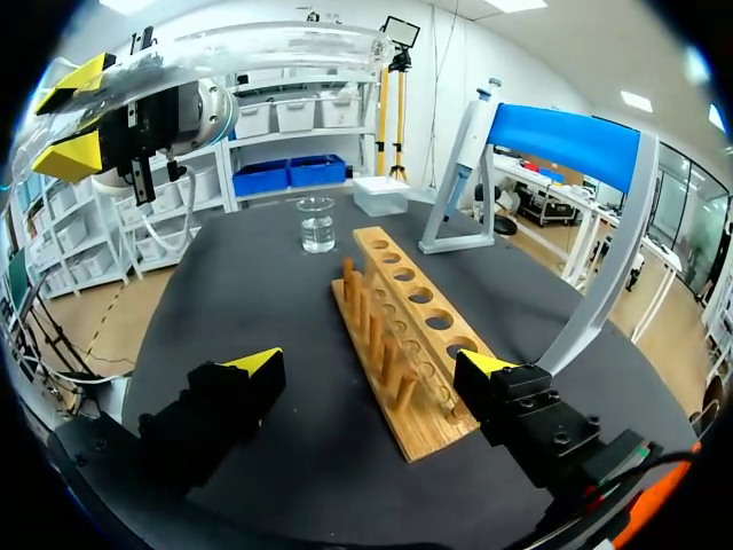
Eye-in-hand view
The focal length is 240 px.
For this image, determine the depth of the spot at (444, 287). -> I'd say 34 cm.
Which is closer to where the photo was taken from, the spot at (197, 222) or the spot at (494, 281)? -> The spot at (494, 281) is the nearer one.
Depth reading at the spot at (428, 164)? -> 247 cm.
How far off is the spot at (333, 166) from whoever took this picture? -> Maybe 163 cm.
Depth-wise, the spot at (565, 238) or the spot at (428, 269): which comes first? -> The spot at (428, 269) is closer.
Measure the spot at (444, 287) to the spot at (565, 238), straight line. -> Close to 315 cm.
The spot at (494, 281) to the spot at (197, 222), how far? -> It's about 221 cm.
